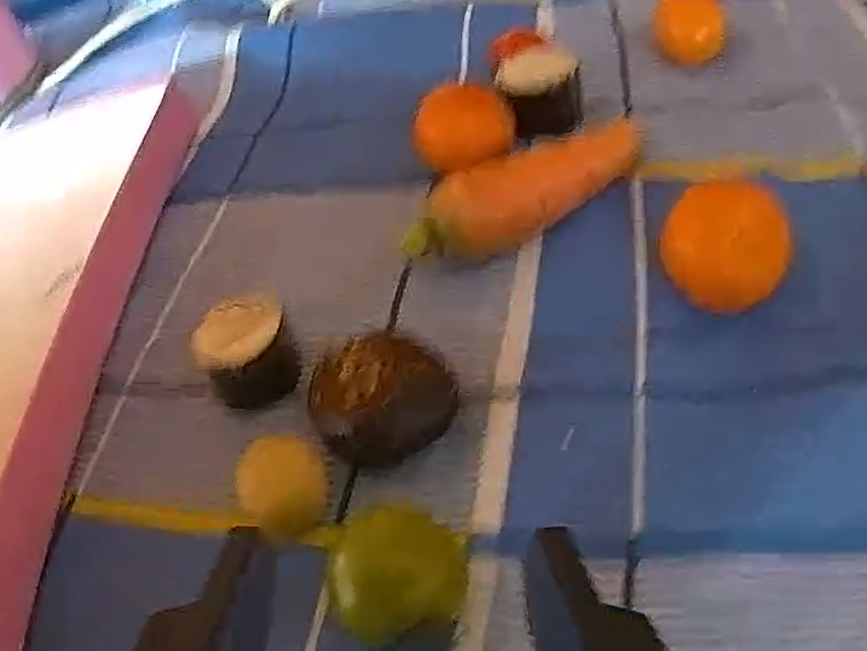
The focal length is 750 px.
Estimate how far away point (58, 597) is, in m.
0.20
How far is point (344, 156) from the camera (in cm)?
31.2
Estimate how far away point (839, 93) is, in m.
0.26
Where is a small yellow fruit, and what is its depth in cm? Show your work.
Position in the image: (281, 471)
Edge pixels: (281, 435), (281, 539)
Apparent size = 539 - 435 = 104 px
Physical size ~ 2.7 cm
Depth = focal length * physical size / apparent size = 750 * 2.7 / 104 = 19.5 cm
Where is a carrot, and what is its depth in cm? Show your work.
Position in the image: (489, 208)
Edge pixels: (509, 155), (537, 234)
Apparent size = sqrt((537 - 509)**2 + (234 - 155)**2) = 84 px
Physical size ~ 2.8 cm
Depth = focal length * physical size / apparent size = 750 * 2.8 / 84 = 25.0 cm
